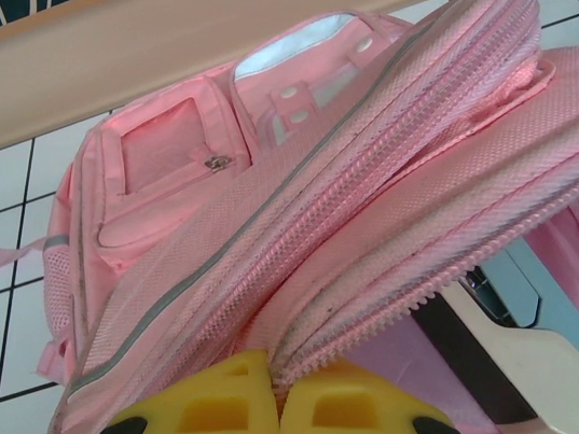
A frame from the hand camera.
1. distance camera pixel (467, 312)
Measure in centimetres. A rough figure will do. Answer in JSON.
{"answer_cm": 20}
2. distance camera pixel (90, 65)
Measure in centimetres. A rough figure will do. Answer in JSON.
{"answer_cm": 47}
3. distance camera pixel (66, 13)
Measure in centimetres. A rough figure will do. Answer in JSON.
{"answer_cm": 42}
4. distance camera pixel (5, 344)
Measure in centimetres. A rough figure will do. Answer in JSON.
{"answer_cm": 35}
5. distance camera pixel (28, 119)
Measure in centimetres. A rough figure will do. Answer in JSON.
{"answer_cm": 50}
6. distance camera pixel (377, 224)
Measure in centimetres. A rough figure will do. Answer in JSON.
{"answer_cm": 9}
